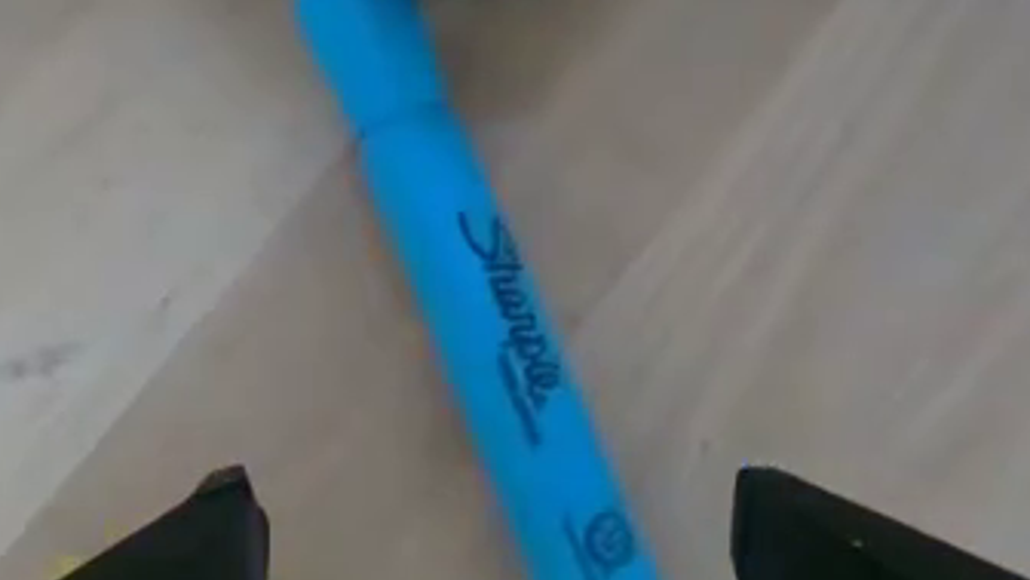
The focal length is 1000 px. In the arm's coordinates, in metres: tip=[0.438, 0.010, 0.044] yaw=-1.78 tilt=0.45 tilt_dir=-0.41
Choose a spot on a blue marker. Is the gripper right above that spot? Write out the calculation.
Blue marker: pixel (492, 336)
Where the gripper would land: (434, 481)
Offset right in the image ≈ 0.006 m
Offset up in the image ≈ 0.022 m
Image right, in the arm's axes = (cos(yaw), sin(yaw)) = (cos(-1.78), sin(-1.78)) = (-0.208, -0.978)
Image up, in the arm's axes = (-sin(yaw), cos(yaw)) = (0.978, -0.208)
Move = offset right * image right + offset up * image up = 0.006 * (-0.208, -0.978) + 0.022 * (0.978, -0.208) = (0.020, -0.010) m
Target = tip + move = (0.438, 0.010) + (0.020, -0.010) = (0.458, 0.000) m
Distance to move = sqrt(0.020^2 + (-0.010)^2) = 0.022 m
Lined up (within 0.02 m)? 0.022 >= 0.02, so no
